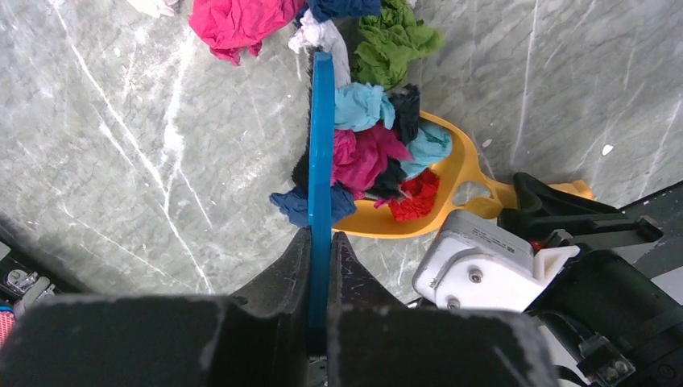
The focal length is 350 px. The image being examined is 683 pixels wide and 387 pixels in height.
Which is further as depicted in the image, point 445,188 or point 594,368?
point 445,188

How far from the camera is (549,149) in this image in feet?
0.917

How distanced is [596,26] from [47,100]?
0.367 metres

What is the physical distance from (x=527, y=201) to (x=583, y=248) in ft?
0.193

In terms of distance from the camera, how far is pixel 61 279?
296 mm

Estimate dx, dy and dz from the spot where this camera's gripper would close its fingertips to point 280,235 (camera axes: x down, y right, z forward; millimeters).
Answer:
(16, -46, 151)

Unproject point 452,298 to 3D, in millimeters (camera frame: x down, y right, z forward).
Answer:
(45, 49, 151)

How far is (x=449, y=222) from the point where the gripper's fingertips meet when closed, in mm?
55

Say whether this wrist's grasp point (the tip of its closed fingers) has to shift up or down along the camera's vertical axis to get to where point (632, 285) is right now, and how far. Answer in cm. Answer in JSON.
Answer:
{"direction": "down", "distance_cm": 2.7}

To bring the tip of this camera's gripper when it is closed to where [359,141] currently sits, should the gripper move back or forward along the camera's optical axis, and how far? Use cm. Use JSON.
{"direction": "forward", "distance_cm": 5.6}

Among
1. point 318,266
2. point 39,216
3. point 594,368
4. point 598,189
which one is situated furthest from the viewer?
point 598,189

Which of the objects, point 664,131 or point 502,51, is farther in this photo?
point 664,131

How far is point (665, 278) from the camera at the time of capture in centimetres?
37.5

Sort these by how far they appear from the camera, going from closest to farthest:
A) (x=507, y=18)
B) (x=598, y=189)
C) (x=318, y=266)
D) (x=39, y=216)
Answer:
(x=318, y=266) < (x=507, y=18) < (x=39, y=216) < (x=598, y=189)

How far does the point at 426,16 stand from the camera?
21.9 centimetres

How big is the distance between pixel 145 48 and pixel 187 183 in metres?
0.097

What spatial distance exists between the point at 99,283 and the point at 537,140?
0.395m

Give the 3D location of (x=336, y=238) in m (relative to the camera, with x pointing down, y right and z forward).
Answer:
(0.016, -0.002, 0.131)

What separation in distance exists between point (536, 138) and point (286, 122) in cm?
19.5

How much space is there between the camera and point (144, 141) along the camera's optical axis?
0.245 m

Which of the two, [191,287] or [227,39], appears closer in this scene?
[227,39]

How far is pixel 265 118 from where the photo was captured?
0.244 metres

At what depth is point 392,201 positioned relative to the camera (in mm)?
269

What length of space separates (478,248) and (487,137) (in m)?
0.154

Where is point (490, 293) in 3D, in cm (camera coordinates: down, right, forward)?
(4.0, 6.2, 14.4)

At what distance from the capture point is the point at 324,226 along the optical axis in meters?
0.121

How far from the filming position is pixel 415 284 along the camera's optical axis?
162 millimetres
